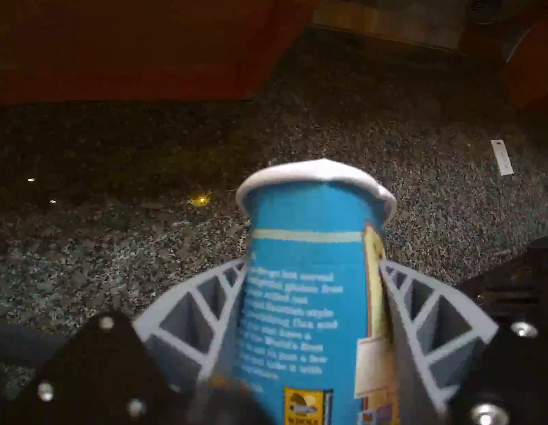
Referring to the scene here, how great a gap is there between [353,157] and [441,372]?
2.079 feet

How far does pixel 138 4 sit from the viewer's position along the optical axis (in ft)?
1.084

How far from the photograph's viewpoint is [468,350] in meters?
0.071

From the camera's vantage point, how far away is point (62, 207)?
469mm

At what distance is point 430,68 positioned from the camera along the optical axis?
82.2 centimetres

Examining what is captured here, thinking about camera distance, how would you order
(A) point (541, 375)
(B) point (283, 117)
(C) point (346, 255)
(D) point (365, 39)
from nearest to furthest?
1. (A) point (541, 375)
2. (C) point (346, 255)
3. (B) point (283, 117)
4. (D) point (365, 39)

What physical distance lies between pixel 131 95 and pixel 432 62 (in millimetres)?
770

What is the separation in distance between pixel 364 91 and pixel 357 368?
0.723m

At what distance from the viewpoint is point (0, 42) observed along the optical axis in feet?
1.083

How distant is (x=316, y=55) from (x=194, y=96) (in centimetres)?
29.4

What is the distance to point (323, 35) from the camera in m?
0.687

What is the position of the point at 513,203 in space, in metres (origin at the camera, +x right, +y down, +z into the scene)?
(0.691, -0.013, 0.864)

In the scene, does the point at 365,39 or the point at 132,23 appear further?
the point at 365,39

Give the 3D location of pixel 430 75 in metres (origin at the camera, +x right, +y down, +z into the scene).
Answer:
(0.423, -0.367, 0.817)

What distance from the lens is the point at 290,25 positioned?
40.8 cm

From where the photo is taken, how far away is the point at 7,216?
43.9 cm

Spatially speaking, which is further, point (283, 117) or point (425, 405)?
point (283, 117)

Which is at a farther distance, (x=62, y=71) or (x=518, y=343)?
(x=62, y=71)

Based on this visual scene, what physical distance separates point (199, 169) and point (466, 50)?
2.684 ft

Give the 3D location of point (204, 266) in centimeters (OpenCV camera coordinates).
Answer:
(-10.7, 8.5, 52.9)

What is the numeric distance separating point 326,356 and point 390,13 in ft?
2.704

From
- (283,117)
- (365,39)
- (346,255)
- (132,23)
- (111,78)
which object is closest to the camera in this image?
(346,255)

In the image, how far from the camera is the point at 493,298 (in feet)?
1.659
